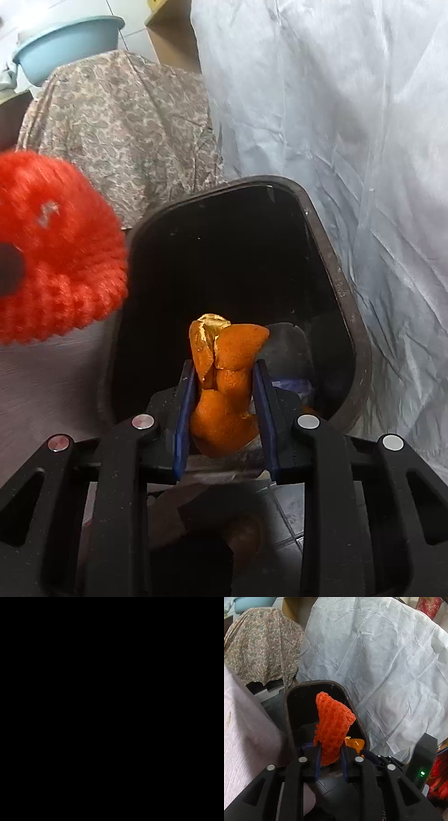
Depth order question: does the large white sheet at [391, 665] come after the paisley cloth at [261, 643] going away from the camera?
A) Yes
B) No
B)
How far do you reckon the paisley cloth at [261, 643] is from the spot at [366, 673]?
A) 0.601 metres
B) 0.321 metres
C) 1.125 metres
A)
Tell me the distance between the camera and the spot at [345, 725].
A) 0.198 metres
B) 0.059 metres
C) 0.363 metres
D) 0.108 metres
D)
